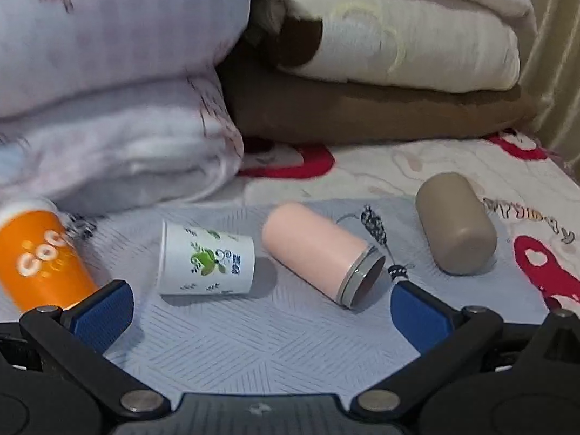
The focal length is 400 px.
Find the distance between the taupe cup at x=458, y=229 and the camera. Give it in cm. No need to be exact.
38cm
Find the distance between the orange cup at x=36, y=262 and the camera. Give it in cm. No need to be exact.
28cm
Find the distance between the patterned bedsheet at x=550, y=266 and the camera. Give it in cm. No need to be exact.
46cm
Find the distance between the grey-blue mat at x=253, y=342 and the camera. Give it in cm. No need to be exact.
33cm
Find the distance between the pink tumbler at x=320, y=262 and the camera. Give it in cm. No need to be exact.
35cm
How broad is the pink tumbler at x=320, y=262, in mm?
61mm
